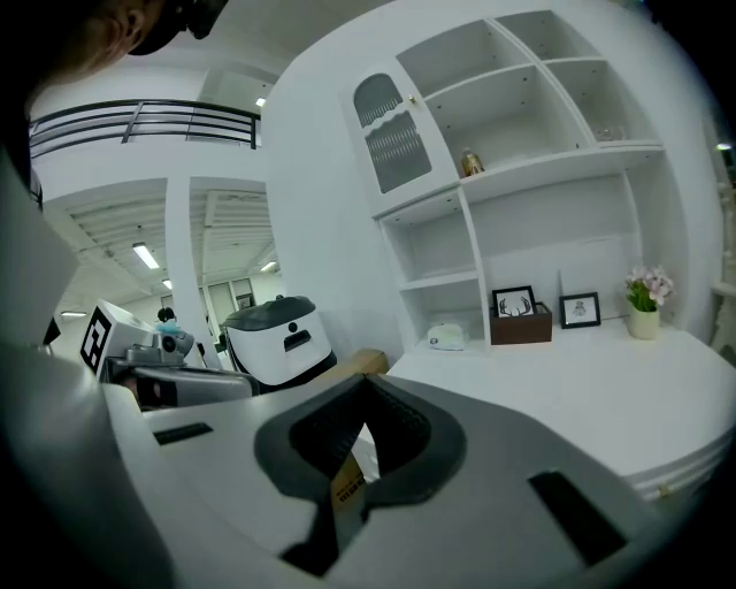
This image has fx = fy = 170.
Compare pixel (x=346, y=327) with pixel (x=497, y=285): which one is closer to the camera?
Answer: pixel (x=497, y=285)
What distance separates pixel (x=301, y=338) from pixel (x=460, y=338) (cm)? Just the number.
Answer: 77.8
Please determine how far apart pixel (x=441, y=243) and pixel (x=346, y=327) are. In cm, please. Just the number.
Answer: 79.2
